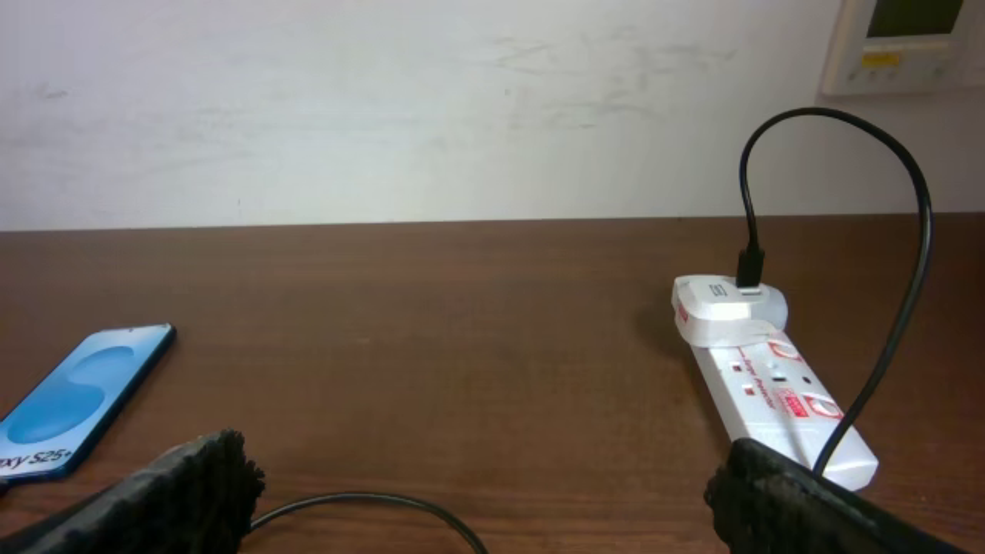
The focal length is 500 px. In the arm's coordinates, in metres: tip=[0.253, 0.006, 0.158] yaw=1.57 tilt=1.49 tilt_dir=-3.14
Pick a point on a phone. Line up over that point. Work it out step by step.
Phone: pixel (56, 423)
Spot straight below the gripper: below the image
Gap right in the image ≈ -0.308 m
Gap up in the image ≈ 0.182 m
Image right, in the arm's axes = (cos(yaw), sin(yaw)) = (cos(1.57), sin(1.57)) = (0.001, 1.000)
Image up, in the arm's axes = (-sin(yaw), cos(yaw)) = (-1.000, 0.001)
Move = gap right × image right + gap up × image up = -0.308 × (0.001, 1.000) + 0.182 × (-1.000, 0.001) = (-0.182, -0.308) m
Target = tip + move = (0.253, 0.006) + (-0.182, -0.308) = (0.071, -0.302) m
Length of the move = √((-0.182)² + (-0.308)²) = 0.358 m
Lined up already (within 0.02 m)? 0.358 ≥ 0.02, so no
